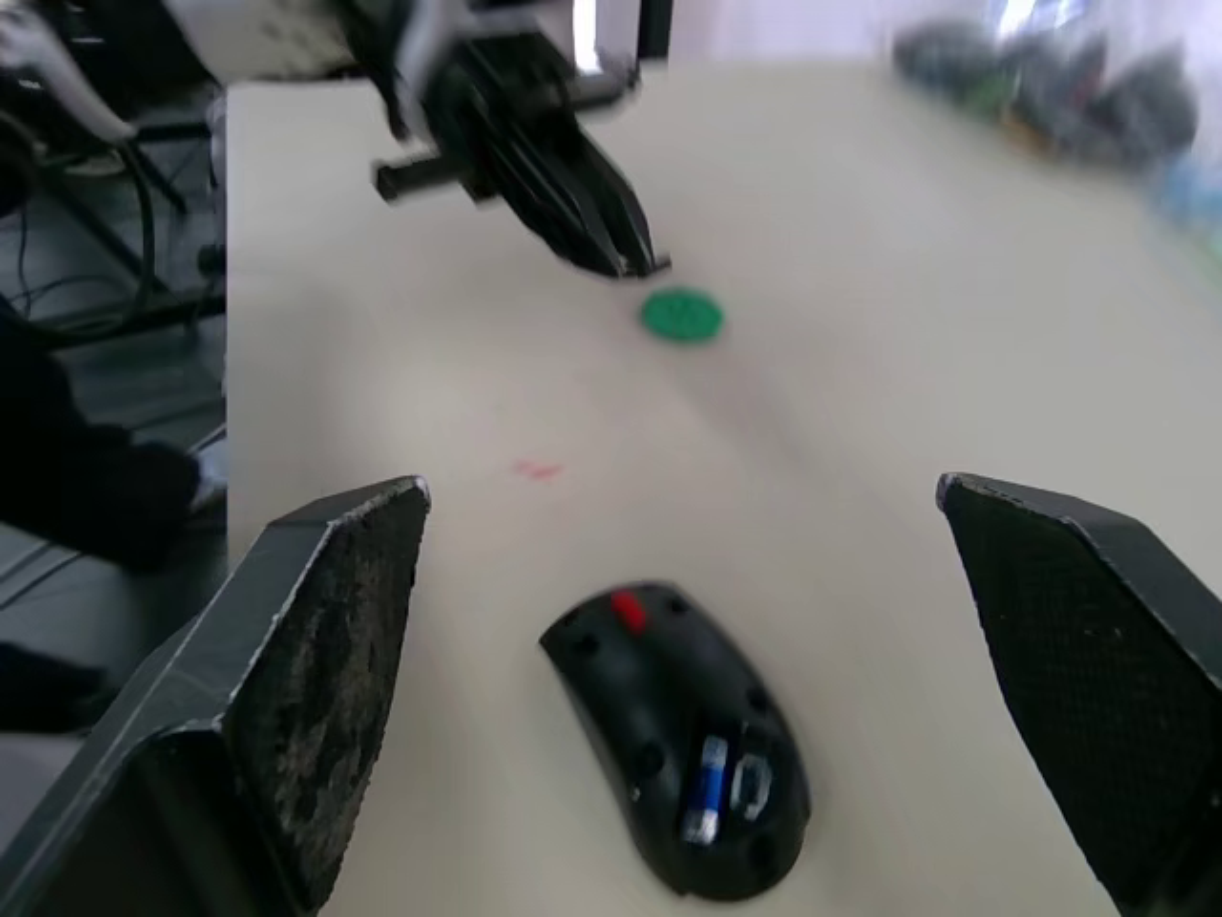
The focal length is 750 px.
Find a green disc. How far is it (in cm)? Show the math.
Location: (673, 314)
Edge pixels: (640, 315), (722, 315)
Apparent size = 722 - 640 = 82 px
Physical size ≈ 4.6 cm
Depth = focal length * physical size / apparent size = 750 * 4.6 / 82 = 42.1 cm
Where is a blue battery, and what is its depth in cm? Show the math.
Location: (701, 820)
Edge pixels: (698, 845), (712, 737)
Apparent size = sqrt((712 - 698)^2 + (845 - 737)^2) = 109 px
Physical size ≈ 3.0 cm
Depth = focal length * physical size / apparent size = 750 * 3.0 / 109 = 20.6 cm
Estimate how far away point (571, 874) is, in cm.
21.8
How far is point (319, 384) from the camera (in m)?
0.36
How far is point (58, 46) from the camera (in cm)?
27.5
